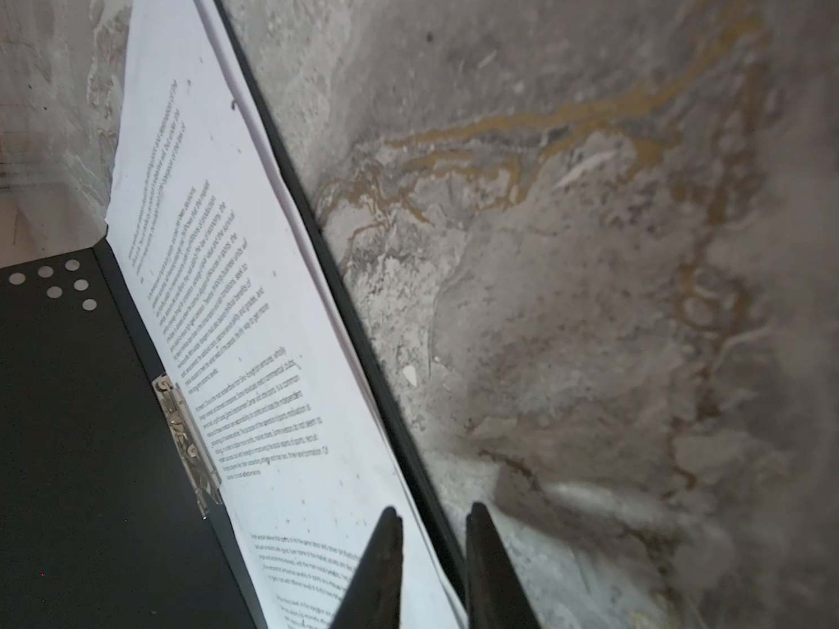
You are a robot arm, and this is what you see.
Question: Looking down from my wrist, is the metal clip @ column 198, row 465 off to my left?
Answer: yep

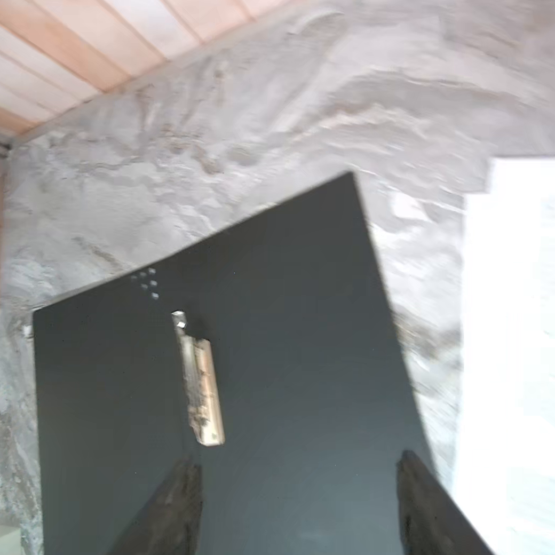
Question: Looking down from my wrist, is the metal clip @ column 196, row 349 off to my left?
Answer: yep

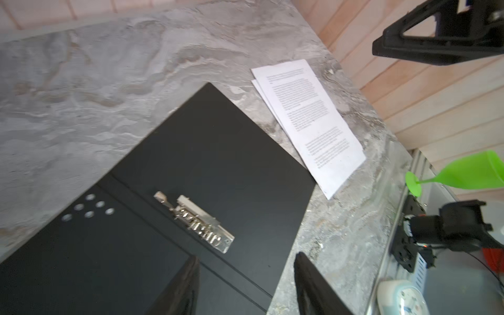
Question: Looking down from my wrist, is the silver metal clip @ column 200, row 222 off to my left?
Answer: yep

